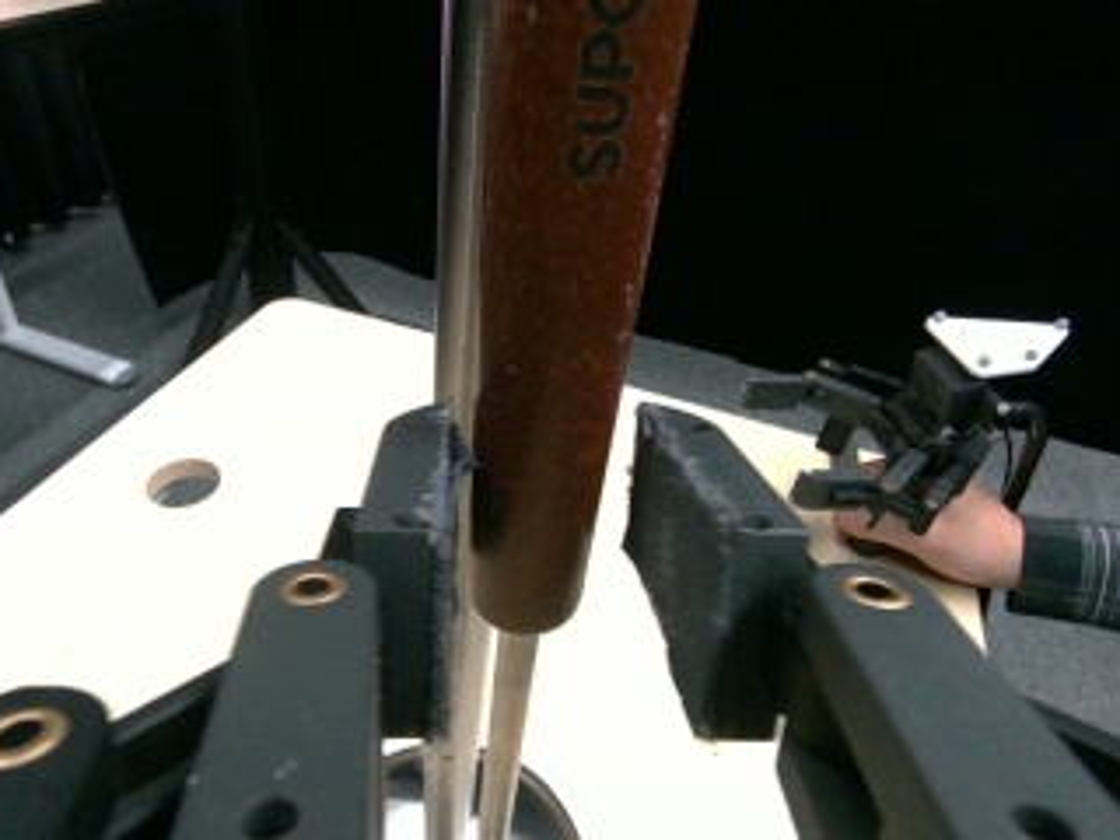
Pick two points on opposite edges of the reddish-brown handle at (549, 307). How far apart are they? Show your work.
Real span ≈ 1.7 cm
Edge pixels: (479, 296), (631, 321)
Apparent span = √((631 - 479)² + (321 - 296)²) = 154 px
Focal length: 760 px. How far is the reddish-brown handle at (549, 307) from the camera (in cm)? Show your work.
Distance = focal length × real span / apparent span = 760 × 1.7 / 154 = 8.4 cm
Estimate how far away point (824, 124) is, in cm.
128.0
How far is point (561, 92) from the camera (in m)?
0.070
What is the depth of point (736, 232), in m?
1.446
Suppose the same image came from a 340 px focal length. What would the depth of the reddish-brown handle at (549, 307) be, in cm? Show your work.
Distance = focal length × real span / apparent span = 340 × 1.7 / 154 = 3.8 cm
